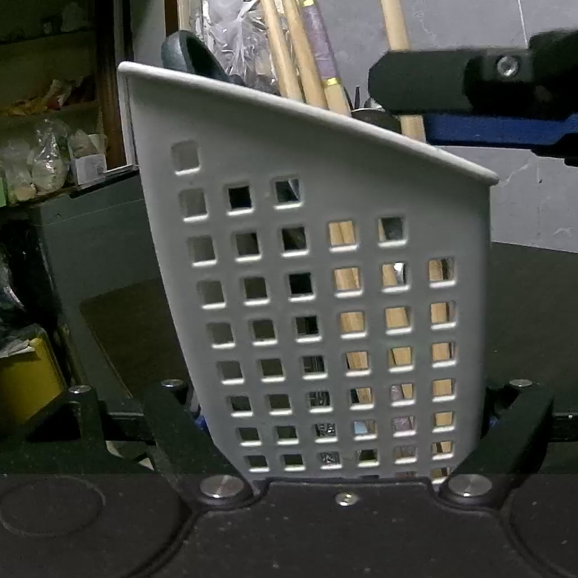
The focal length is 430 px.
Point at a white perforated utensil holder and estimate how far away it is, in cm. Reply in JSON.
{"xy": [321, 246], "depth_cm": 8.7}
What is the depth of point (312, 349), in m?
0.095
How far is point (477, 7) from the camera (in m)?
0.473
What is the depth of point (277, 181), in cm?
8.3
